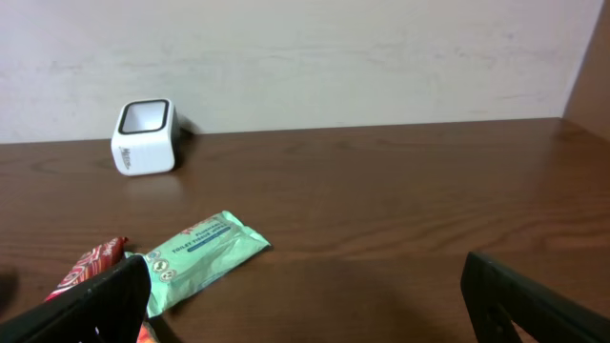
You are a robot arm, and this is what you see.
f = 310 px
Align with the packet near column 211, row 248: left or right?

Left.

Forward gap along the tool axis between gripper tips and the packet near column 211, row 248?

17.5 centimeters.

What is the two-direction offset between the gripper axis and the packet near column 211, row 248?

9.2 centimeters to the left, 12.7 centimeters down.

